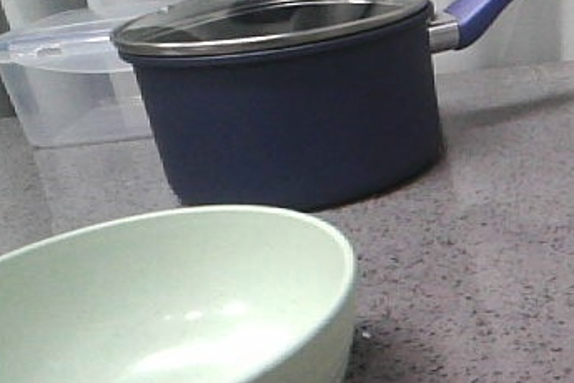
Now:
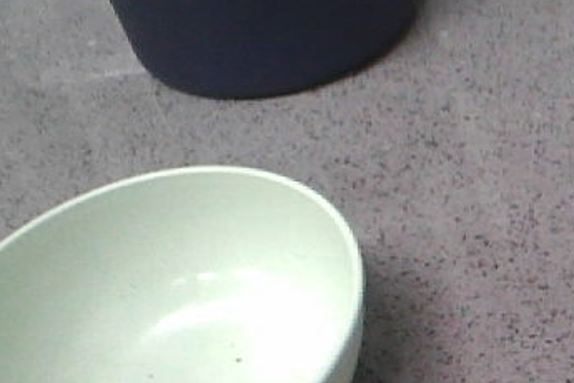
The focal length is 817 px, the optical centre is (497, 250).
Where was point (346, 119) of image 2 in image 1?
[364, 227]
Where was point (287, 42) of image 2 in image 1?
[312, 156]
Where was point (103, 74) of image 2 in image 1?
[135, 204]
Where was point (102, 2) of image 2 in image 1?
[147, 157]
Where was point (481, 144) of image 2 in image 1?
[497, 242]
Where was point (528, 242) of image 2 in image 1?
[541, 314]
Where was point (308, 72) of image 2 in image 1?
[330, 189]
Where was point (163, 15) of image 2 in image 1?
[198, 130]
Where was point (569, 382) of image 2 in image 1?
out of view
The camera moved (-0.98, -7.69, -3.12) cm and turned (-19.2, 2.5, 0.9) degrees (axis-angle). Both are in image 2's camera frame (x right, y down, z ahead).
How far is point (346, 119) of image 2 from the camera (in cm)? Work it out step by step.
In image 1: (364, 227)
Lens distortion: small
With the camera's turn undone = (364, 227) rotated by (19.2, -2.5, -0.9) degrees = (314, -59)
Disparity in y = -59 − 119 = -178 px
Pixels from centre = -59 − 250 = -309 px
Depth = (focal length × move down − pixels from centre × move ahead) ÷ disparity = (817 × (-7.69) − (-309) × (-3.12)) ÷ (-178) = (-6282.73 − 964.08) ÷ (-178) = -7246.81 ÷ (-178) = 40.7 cm
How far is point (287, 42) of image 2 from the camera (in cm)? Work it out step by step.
In image 1: (312, 156)
Lens distortion: small
With the camera's turn undone = (312, 156) rotated by (19.2, -2.5, -0.9) degrees = (249, -144)
Disparity in y = -144 − 42 = -186 px
Pixels from centre = -144 − 250 = -394 px
Depth = (focal length × move down − pixels from centre × move ahead) ÷ disparity = (817 × (-7.69) − (-394) × (-3.12)) ÷ (-186) = (-6282.73 − 1229.28) ÷ (-186) = -7512.01 ÷ (-186) = 40.4 cm
